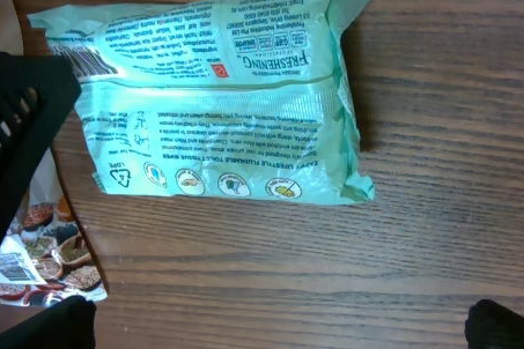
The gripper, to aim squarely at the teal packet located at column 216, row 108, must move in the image up.
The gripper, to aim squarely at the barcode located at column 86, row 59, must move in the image up.
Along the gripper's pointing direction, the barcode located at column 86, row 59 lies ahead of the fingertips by 7.1 centimetres.
